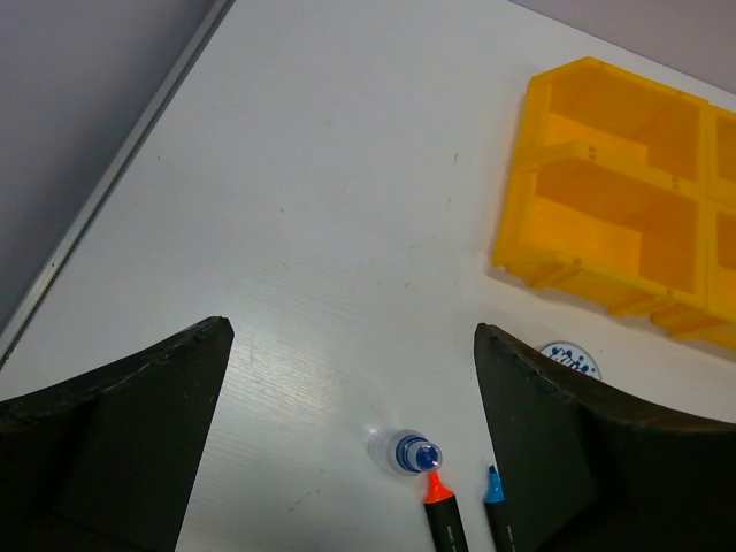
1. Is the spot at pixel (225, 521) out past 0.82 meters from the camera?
nope
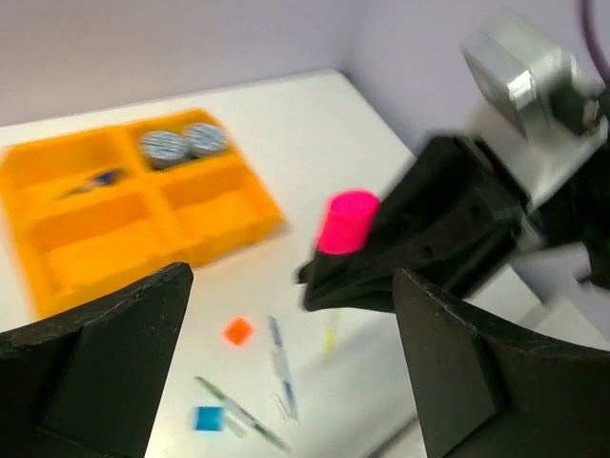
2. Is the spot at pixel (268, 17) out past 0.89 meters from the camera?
nope
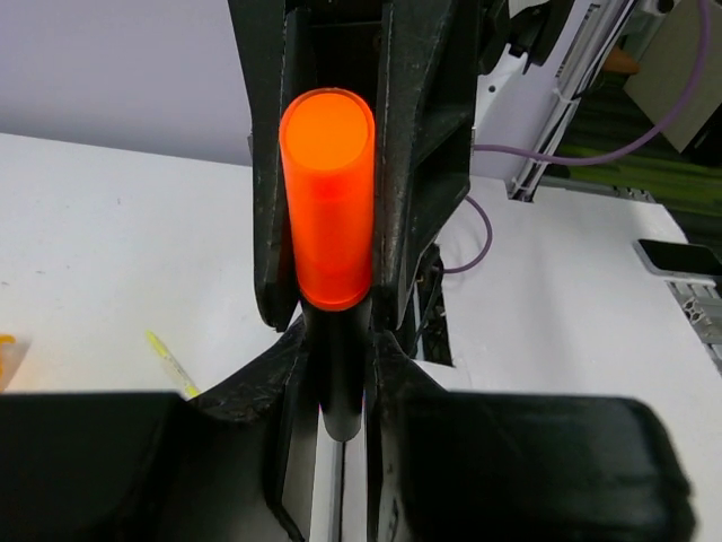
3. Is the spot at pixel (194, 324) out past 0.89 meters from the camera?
nope
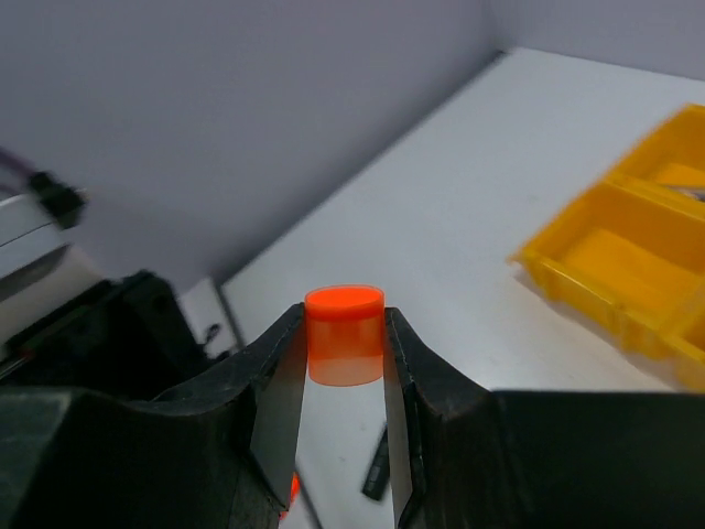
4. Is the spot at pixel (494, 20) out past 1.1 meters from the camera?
nope
